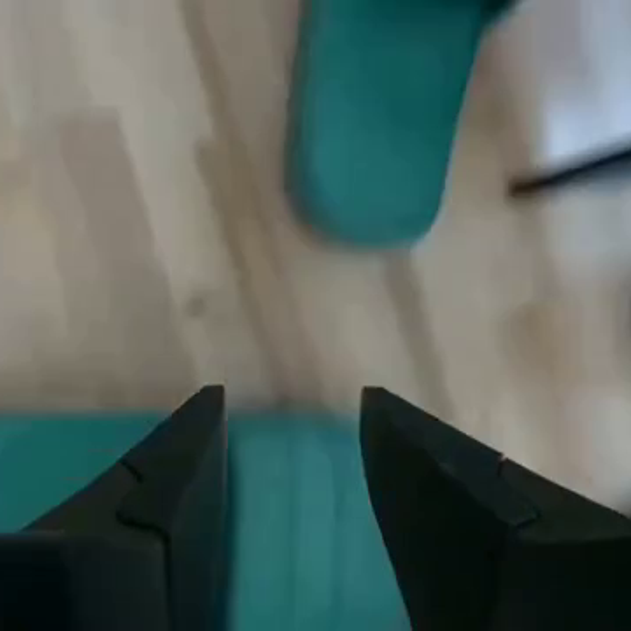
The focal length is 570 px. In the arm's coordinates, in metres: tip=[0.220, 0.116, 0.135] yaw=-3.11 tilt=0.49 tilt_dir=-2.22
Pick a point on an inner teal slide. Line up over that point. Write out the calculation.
Inner teal slide: pixel (386, 53)
Where the gripper would land: (171, 359)
Gap right in the picture ≈ 0.110 m
Gap up in the picture ≈ 0.152 m
Picture right, in the arm's axes = (cos(yaw), sin(yaw)) = (cos(-3.11), sin(-3.11)) = (-1.000, -0.032)
Picture up, in the arm's axes = (-sin(yaw), cos(yaw)) = (0.032, -1.000)
Move = gap right × picture right + gap up × picture up = 0.110 × (-1.000, -0.032) + 0.152 × (0.032, -1.000) = (-0.105, -0.156) m
Goal = tip + move = (0.220, 0.116) + (-0.105, -0.156) = (0.115, -0.040) m
Distance to move = √((-0.105)² + (-0.156)²) = 0.188 m
Lined up before the move (within 0.02 m)? 0.188 ≥ 0.02, so no
